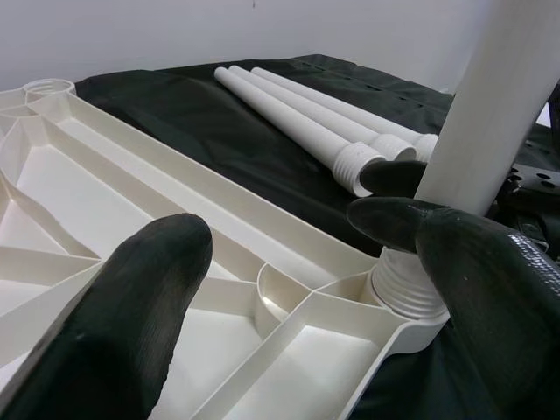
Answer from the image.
Prompt: What's the depth of pixel x=178, y=240 in this frame?
Response: 8.1 centimeters

Prompt: When you look at this picture and think about how far things are from the camera, which would you say is nearer, pixel x=126, y=161 or pixel x=419, y=379?
Response: pixel x=419, y=379

Prompt: Of pixel x=175, y=205 and pixel x=543, y=31, which lies nearer to the camera?
Response: pixel x=543, y=31

